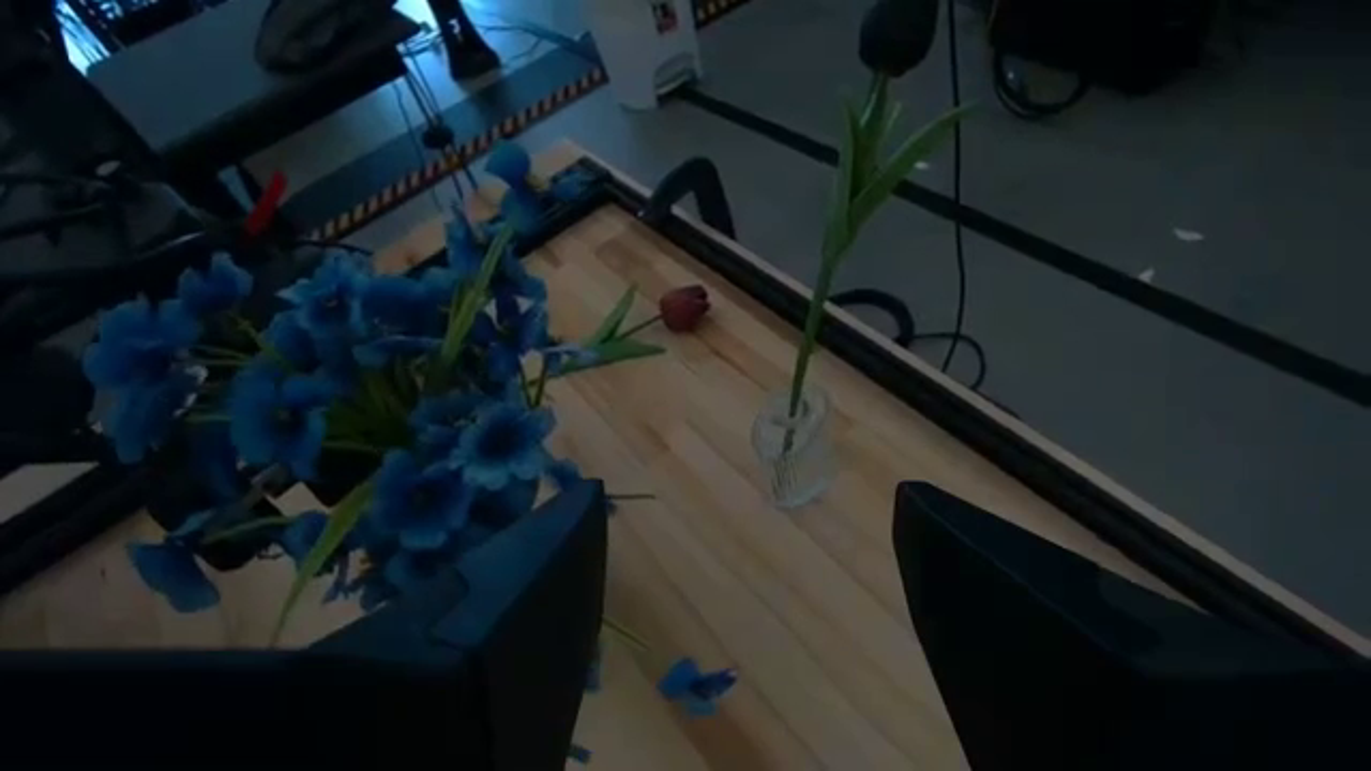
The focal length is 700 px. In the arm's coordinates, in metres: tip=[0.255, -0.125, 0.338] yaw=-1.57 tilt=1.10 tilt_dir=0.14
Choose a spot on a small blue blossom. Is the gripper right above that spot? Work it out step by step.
Small blue blossom: at (697, 686)
Spot straight below the gripper: below the picture
Offset right in the picture ~ -0.101 m
Offset up in the picture ~ 0.092 m
Picture right, in the arm's axes = (cos(yaw), sin(yaw)) = (cos(-1.57), sin(-1.57)) = (0.001, -1.000)
Picture up, in the arm's axes = (-sin(yaw), cos(yaw)) = (1.000, 0.001)
Move = offset right * picture right + offset up * picture up = -0.101 * (0.001, -1.000) + 0.092 * (1.000, 0.001) = (0.092, 0.101) m
Goal = tip + move = (0.255, -0.125) + (0.092, 0.101) = (0.347, -0.024) m
Distance to move = sqrt(0.092**2 + 0.101**2) = 0.137 m
Lined up (within 0.02 m)? 0.137 >= 0.02, so no
